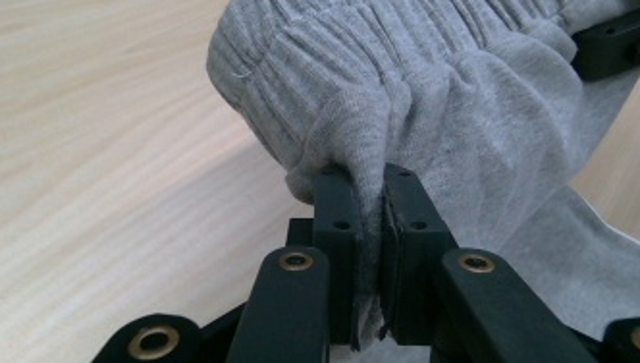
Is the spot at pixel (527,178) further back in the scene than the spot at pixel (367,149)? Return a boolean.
True
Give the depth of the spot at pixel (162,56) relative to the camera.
28.3cm
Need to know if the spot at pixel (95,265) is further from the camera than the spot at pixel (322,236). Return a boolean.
True
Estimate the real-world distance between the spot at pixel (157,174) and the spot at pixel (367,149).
16.2cm
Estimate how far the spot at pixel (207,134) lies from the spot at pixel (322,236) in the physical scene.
18.6cm
